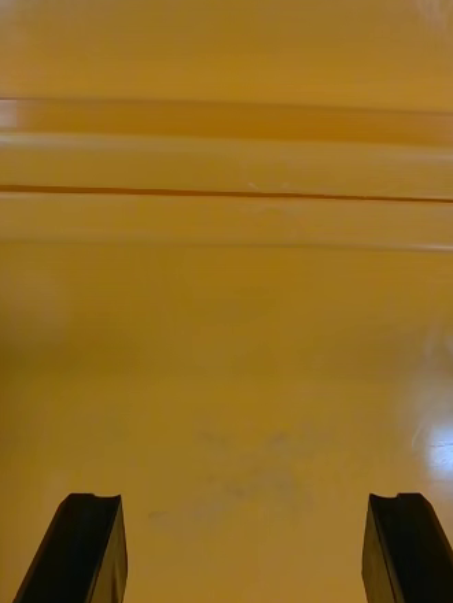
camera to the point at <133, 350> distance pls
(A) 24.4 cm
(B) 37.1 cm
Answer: A
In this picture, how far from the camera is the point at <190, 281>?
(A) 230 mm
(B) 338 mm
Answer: A
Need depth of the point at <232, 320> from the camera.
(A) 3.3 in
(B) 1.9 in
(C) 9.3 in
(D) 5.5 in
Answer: C
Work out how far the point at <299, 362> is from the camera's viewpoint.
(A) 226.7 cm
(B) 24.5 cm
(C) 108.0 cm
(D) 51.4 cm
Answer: B
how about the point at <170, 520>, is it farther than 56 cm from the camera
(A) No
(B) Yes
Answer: A
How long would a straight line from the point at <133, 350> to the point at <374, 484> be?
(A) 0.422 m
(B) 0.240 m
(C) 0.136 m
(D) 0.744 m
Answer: C
